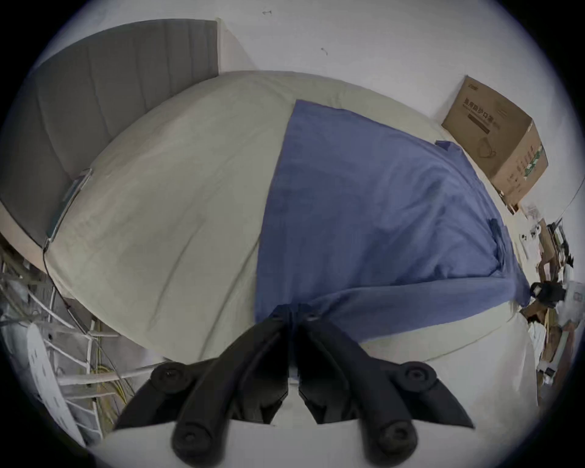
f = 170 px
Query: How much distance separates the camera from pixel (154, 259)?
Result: 12.2 cm
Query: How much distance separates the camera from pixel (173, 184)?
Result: 16.7 cm
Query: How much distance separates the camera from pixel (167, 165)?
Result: 18.4 cm
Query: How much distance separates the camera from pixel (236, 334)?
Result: 10.7 cm
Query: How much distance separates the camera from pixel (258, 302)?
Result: 12.1 cm
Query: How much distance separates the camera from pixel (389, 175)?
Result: 22.7 cm
